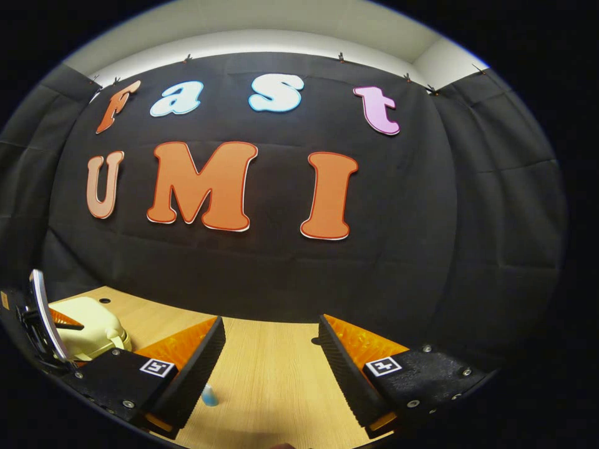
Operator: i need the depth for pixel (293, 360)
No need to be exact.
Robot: 0.43 m
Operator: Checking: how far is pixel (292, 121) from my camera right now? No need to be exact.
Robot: 0.60 m
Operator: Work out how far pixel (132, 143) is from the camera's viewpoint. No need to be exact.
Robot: 0.52 m
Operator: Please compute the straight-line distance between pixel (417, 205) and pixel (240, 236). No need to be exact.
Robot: 0.64 m
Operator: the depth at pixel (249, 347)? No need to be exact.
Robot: 0.47 m
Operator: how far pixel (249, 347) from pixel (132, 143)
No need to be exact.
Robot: 0.93 m
